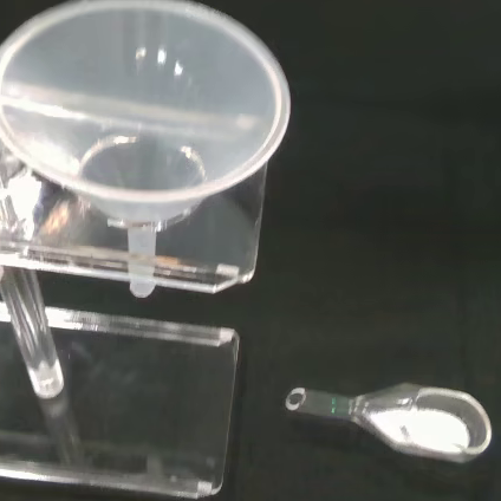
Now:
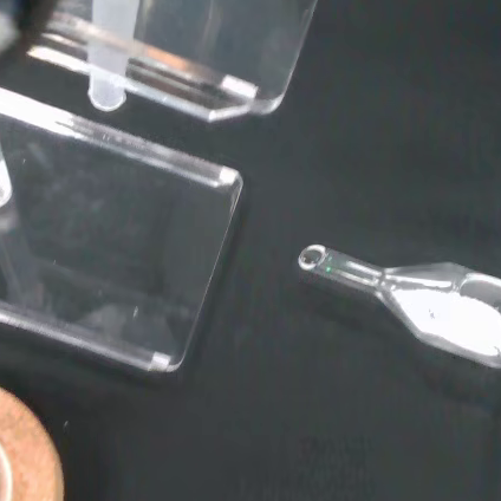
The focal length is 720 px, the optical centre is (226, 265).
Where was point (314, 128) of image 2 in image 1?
[286, 294]
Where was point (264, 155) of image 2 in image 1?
[251, 320]
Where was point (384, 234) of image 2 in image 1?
[355, 368]
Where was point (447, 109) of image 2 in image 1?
[385, 264]
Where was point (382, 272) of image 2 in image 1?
[354, 400]
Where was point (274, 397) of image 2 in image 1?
out of view
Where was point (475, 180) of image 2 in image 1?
[417, 315]
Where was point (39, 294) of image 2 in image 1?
[94, 457]
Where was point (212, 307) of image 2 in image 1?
[229, 446]
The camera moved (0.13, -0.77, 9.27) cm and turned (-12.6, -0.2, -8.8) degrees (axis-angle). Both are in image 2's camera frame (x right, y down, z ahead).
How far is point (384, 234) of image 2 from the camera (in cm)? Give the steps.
Same point in image 1: (355, 368)
Lens distortion: small
With the camera's turn undone = (355, 368) rotated by (12.6, 0.2, 8.8) degrees = (351, 228)
Disparity in x = 351 - 384 = -33 px
Pixels from centre = 351 - 226 = 125 px
Depth = (focal length * move right - pixels from centre * move ahead) / disparity = (720 * 0.13 - 125 * 9.27) / (-33) = (93.6 - 1158.75) / (-33) = -1065.15 / (-33) = 32.3 cm
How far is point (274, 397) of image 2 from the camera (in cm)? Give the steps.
Same point in image 1: out of view, so can't triangulate
Depth by eye ~ 29.5 cm
